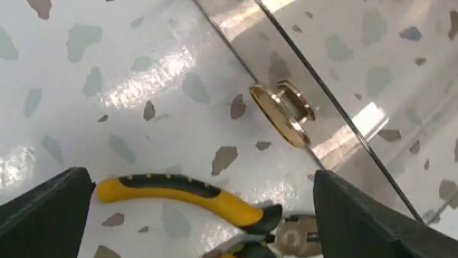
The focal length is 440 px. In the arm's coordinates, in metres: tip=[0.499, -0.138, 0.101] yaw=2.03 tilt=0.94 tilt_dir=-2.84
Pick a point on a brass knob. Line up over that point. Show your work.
Brass knob: pixel (283, 105)
Spot straight below the gripper: (172, 165)
Offset right in the image ≈ 0.048 m
Offset up in the image ≈ 0.029 m
Image right, in the arm's axes = (cos(yaw), sin(yaw)) = (cos(2.03), sin(2.03)) = (-0.443, 0.896)
Image up, in the arm's axes = (-sin(yaw), cos(yaw)) = (-0.896, -0.443)
Move = offset right * image right + offset up * image up = 0.048 * (-0.443, 0.896) + 0.029 * (-0.896, -0.443) = (-0.047, 0.030) m
Target = tip + move = (0.499, -0.138) + (-0.047, 0.030) = (0.452, -0.108) m
Distance to move = sqrt((-0.047)^2 + 0.030^2) = 0.056 m
Lined up to begin with (within 0.02 m)? 0.056 >= 0.02, so no
